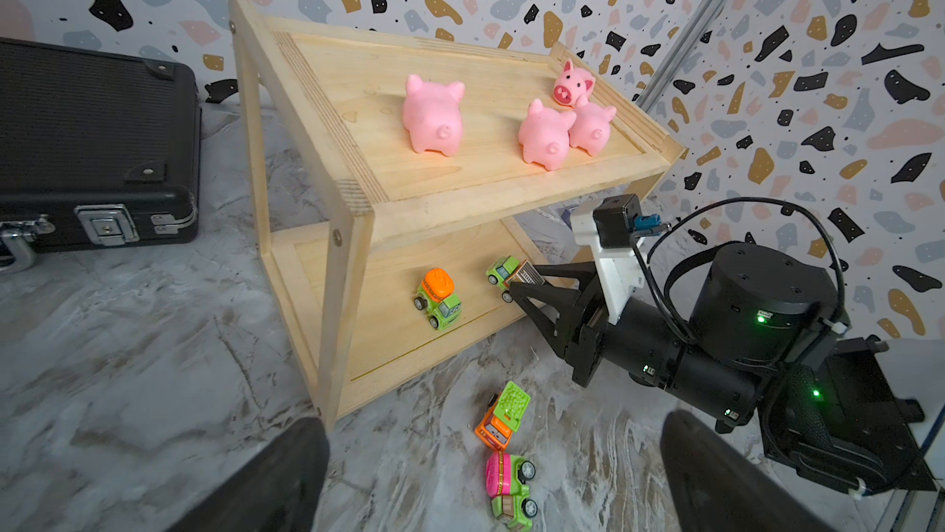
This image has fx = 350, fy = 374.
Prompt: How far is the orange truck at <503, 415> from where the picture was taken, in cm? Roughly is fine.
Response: 30 cm.

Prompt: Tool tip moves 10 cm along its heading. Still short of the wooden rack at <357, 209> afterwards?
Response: No.

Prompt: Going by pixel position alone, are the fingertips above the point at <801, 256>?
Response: No.

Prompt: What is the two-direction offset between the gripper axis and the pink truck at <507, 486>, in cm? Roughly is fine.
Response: 1 cm right and 20 cm down.

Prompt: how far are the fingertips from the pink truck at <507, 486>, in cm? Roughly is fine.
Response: 23 cm.

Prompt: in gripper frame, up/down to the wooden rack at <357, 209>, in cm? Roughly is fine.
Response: 4 cm up.

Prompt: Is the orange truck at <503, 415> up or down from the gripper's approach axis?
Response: Down.

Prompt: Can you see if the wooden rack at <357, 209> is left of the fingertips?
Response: Yes.

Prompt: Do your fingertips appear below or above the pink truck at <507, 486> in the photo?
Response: Above.

